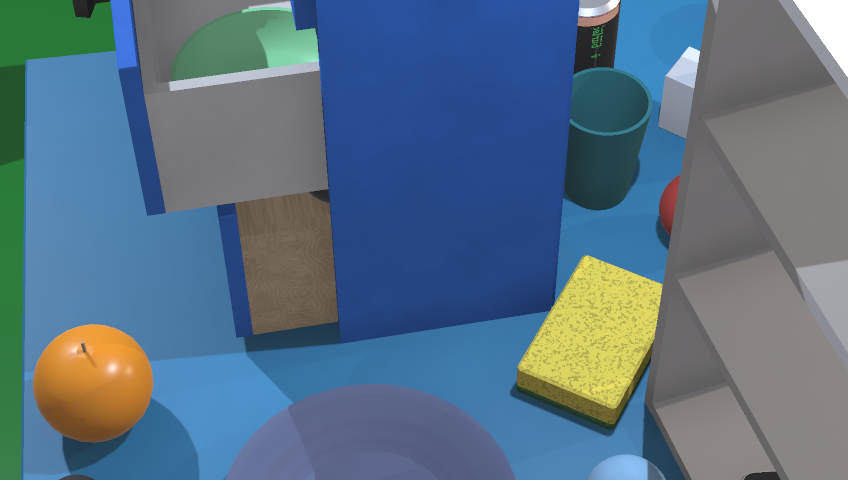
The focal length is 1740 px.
The cup seen at x=604, y=153 is how far from the camera in m?
=> 1.25
How much farther from the viewer is point x=619, y=38 than the sponge seen at x=593, y=343 in m?
=> 0.23
I need the actual distance from the cup seen at x=604, y=153 to the sponge seen at x=593, y=343, not the on-screen one. Give it in m.
=> 0.14
What is the Euclidean distance between point x=448, y=267 and point x=130, y=57 in m?
=> 0.29
Less than 0.6 metres between the lens and point x=126, y=259? Reply YES or NO.
=> NO
